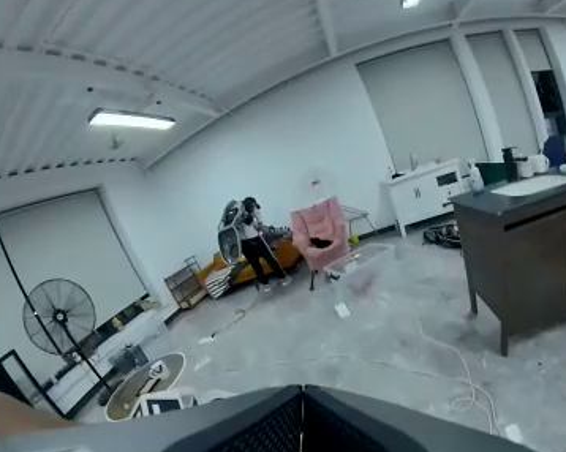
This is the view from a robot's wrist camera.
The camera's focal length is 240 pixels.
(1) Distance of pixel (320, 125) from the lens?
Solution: 3.59 m.
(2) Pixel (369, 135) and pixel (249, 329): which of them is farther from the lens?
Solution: Pixel (369, 135).
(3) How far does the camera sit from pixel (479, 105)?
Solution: 2.90 m.
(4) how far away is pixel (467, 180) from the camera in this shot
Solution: 3.15 m.
